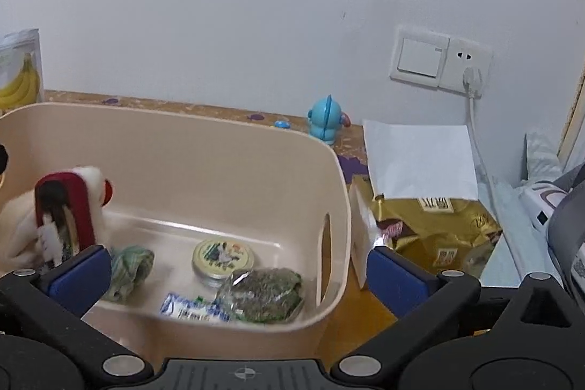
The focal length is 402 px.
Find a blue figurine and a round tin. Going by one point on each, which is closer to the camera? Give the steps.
Blue figurine: pixel (326, 117), depth ≈ 55.4 cm
Round tin: pixel (224, 256), depth ≈ 33.6 cm
Compare the depths: 33.6 < 55.4
Closer to the camera: round tin
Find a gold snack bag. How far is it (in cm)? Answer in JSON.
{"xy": [436, 225], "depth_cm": 32.1}
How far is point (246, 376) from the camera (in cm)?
5.6
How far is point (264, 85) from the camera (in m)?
0.650
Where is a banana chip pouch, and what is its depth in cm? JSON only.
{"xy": [4, 83], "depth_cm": 47.1}
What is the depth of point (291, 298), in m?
0.286
